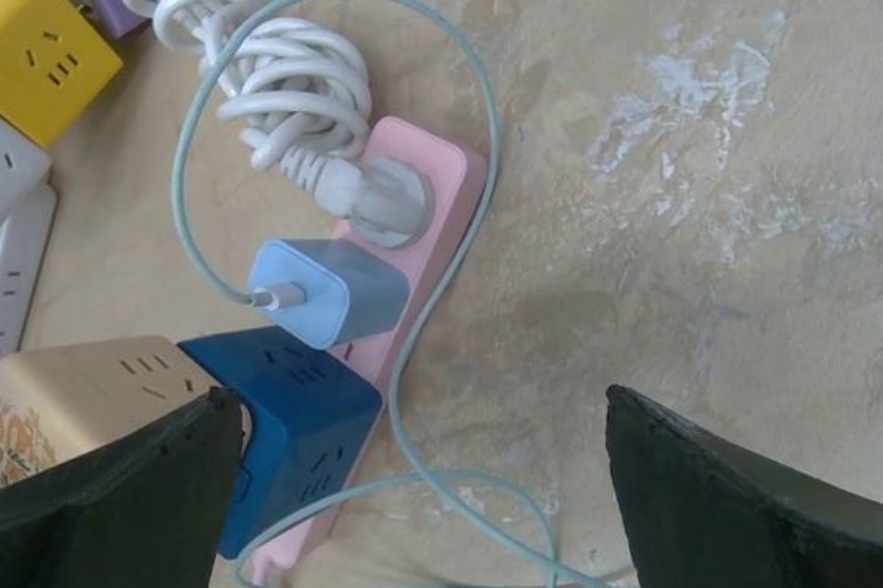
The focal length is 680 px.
If a banner gradually covered the image from the top down, which of the dark blue cube at pixel <291, 412> or the pink socket strip at pixel <443, 204> would be hidden first?
The pink socket strip

With only rightward moves allowed in the camera's view, which of the pink socket strip at pixel <443, 204> or the dark blue cube at pixel <291, 412> should be moved to close the gap between them?
The dark blue cube

When a scanner sweeps this picture from top to bottom, does it reach the dark blue cube at pixel <291, 412> earlier than the light blue charger at pixel <324, 294>?
No

Was the camera aimed too far left to have the dark blue cube at pixel <291, 412> centred?
No

